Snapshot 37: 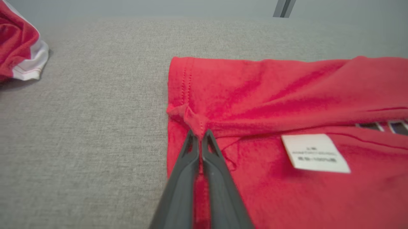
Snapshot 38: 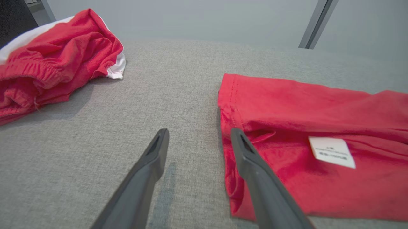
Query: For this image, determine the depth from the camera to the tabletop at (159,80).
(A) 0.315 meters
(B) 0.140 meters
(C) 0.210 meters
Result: C
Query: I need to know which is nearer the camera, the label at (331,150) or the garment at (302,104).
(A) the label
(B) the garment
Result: A
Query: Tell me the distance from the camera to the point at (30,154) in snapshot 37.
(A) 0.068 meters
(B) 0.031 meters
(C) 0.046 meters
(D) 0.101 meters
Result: D
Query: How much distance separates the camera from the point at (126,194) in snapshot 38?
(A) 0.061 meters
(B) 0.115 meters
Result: A
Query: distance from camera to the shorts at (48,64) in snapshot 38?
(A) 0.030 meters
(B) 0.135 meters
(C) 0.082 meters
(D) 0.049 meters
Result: B
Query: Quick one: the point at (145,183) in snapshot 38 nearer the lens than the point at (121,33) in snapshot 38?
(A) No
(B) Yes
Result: B
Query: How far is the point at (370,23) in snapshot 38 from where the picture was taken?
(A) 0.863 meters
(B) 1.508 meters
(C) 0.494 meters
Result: C
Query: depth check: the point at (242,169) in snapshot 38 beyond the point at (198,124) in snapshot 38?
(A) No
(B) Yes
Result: A
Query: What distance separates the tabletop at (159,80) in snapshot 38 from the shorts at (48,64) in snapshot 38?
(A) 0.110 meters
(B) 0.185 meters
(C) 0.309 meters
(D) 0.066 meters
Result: A
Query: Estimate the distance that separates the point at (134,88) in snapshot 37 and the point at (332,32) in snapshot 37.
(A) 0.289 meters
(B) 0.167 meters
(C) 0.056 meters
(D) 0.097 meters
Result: A
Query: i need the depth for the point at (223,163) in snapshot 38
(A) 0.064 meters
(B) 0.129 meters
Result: B
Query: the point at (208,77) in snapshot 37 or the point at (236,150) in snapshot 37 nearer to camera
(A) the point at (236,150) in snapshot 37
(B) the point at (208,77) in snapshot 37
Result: A
